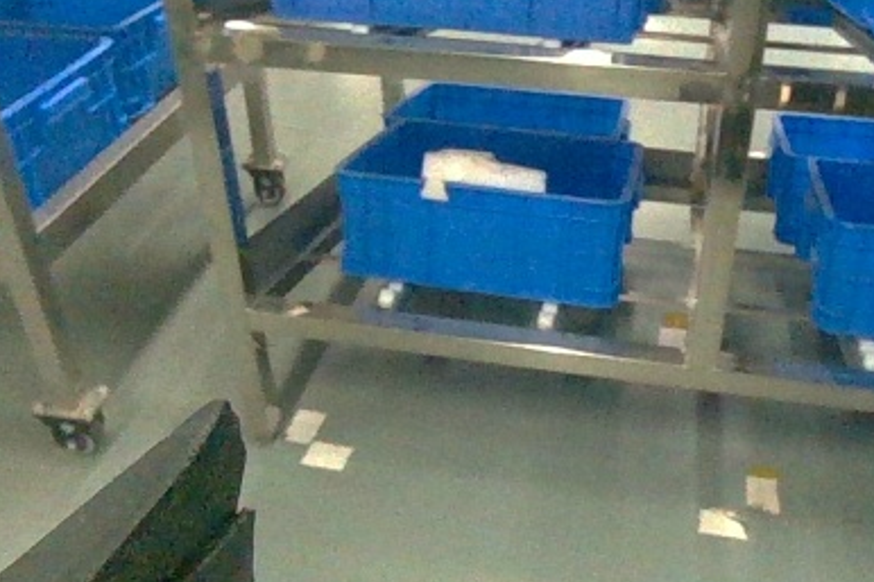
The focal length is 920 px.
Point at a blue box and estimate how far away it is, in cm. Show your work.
Position in the image: (549, 245)
Edge pixels: (340, 191), (628, 227)
Size in the image = sqrt((628 - 340)**2 + (227 - 191)**2) = 290 px
Physical size ~ 40.9 cm
Depth = focal length * physical size / size in the image = 920 * 40.9 / 290 = 129.8 cm
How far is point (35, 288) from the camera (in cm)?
123.6
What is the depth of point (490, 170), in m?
1.28
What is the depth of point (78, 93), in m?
1.35
